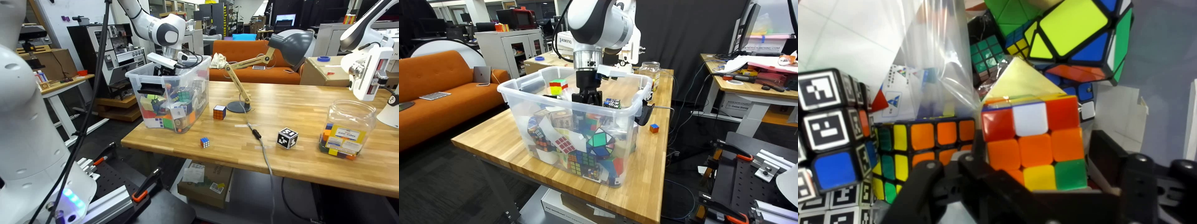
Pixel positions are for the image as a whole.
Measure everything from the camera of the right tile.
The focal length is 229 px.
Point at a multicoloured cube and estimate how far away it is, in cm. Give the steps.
Pixel: (1036, 149)
Endpoints: (987, 149), (1081, 139)
Size in the image = sqrt((1081 - 987)**2 + (149 - 139)**2) = 95 px
True size ~ 5.3 cm
Depth = focal length * true size / size in the image = 229 * 5.3 / 95 = 12.8 cm
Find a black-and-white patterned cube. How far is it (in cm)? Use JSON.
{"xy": [826, 121], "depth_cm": 10.0}
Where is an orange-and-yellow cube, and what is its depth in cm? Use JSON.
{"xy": [923, 136], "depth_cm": 13.4}
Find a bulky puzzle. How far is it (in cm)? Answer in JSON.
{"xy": [1076, 31], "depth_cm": 15.3}
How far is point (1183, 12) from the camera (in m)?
0.159
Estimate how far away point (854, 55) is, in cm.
14.5
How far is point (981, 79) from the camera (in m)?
0.203
